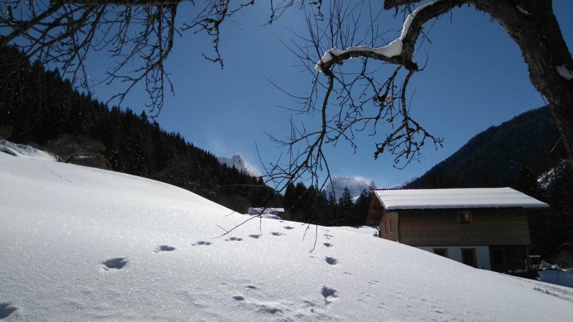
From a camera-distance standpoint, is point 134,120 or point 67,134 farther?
point 134,120

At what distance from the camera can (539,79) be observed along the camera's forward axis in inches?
81.2

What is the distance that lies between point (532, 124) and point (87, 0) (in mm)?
35113

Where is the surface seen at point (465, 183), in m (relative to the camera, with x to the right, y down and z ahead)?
(30.96, 3.87, 48.41)

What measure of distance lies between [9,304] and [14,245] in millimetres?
1019

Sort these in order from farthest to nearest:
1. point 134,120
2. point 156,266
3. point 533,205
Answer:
point 134,120 → point 533,205 → point 156,266

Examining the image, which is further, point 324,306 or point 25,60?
point 324,306

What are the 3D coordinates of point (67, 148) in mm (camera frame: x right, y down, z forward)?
(-21151, -1169, 27047)

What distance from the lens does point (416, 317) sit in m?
3.00

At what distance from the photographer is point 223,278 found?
3.09 metres

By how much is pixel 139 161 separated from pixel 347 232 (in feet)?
130

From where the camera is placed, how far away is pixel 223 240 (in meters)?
4.47

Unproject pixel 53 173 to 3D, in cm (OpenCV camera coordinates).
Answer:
(-768, 41, 920)

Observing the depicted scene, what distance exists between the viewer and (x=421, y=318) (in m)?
2.99

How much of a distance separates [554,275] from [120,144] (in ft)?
155

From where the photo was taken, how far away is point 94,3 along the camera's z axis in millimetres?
1771

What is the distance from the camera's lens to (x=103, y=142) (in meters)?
39.5

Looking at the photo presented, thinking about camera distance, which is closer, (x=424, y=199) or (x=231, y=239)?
(x=231, y=239)

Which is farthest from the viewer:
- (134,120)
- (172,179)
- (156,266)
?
(134,120)

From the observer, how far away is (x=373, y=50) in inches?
107

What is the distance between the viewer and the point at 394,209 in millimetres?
16375

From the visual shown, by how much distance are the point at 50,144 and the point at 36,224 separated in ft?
109

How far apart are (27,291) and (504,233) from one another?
20834 millimetres
